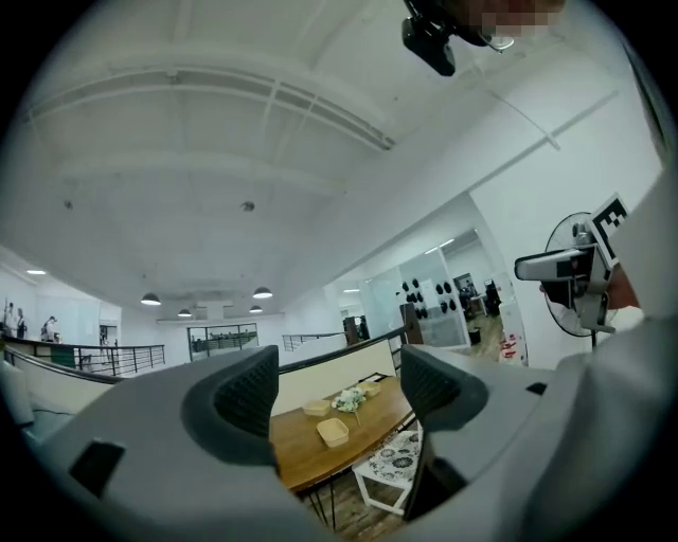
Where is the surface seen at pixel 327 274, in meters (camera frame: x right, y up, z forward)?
(-0.276, -0.128, 3.325)

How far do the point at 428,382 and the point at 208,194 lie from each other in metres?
3.308

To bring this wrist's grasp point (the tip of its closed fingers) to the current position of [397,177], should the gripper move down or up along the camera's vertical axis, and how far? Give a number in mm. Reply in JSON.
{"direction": "up", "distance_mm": 1293}

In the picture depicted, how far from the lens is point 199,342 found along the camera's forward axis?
4611 millimetres

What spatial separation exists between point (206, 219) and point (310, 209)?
2.160 metres

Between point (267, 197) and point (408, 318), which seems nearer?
point (408, 318)

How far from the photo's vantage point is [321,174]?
2.519 m

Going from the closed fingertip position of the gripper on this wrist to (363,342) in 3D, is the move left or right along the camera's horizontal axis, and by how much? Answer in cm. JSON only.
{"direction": "right", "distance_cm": 20.5}

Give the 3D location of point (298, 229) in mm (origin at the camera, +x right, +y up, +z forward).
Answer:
(-1038, 959, 3742)

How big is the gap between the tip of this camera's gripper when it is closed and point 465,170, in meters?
2.001

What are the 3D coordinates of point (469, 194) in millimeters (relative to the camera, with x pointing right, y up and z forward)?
(1334, 773, 1306)

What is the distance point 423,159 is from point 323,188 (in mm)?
1720

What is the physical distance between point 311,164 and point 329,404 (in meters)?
2.946

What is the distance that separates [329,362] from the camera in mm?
1099

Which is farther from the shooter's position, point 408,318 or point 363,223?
point 363,223

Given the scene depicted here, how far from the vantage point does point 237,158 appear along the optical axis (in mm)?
1792

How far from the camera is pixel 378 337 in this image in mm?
1505

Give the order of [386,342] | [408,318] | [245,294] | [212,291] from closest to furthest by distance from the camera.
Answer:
[386,342], [408,318], [212,291], [245,294]

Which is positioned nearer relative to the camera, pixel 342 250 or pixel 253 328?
pixel 342 250

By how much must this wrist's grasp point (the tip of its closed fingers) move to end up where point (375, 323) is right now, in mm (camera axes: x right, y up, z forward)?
(1025, -1595, 4486)

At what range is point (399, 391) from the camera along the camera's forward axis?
0.840 m

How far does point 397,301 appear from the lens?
164.31 inches

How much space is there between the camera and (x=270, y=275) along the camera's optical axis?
518.2 centimetres

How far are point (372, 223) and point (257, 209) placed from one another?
217.5cm

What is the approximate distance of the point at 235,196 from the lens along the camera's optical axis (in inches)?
92.46

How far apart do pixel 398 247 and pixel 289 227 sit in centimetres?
282.1

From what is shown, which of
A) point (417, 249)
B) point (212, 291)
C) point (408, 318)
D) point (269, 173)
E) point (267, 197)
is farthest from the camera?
point (212, 291)
